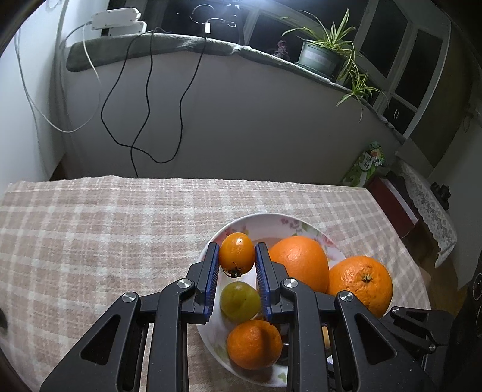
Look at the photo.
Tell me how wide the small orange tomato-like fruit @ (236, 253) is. 2.3 centimetres
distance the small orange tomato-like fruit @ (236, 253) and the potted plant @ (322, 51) 64.4 centimetres
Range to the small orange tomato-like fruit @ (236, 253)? 10.7 centimetres
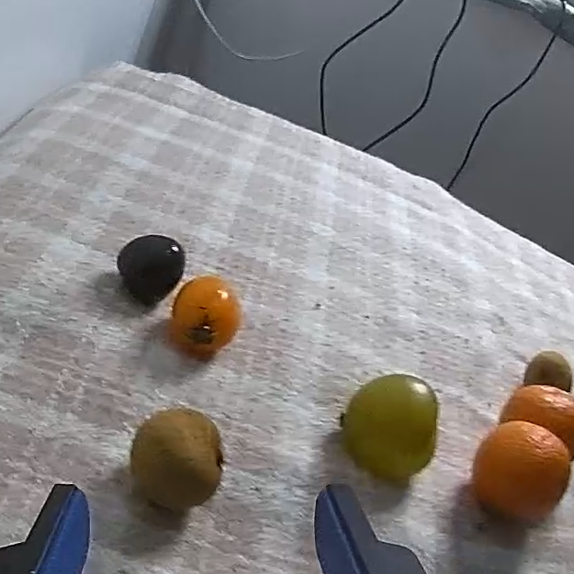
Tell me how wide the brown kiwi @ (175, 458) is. 2.4 centimetres
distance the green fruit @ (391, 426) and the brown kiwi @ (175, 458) 7.4 centimetres
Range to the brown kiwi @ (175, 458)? 13.6 centimetres
